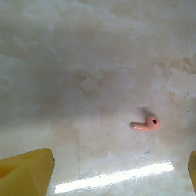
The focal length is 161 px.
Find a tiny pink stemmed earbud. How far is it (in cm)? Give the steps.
Pixel: (148, 124)
Edges: (138, 129), (159, 120)
Apparent size = √((159 − 138)² + (129 − 120)²) = 23 px
True size ≈ 2.5 cm
Depth = focal length × true size ÷ apparent size = 161 × 2.5 ÷ 23 = 17.5 cm
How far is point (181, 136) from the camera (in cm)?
19.7
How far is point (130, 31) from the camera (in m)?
0.178
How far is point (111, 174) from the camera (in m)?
0.170
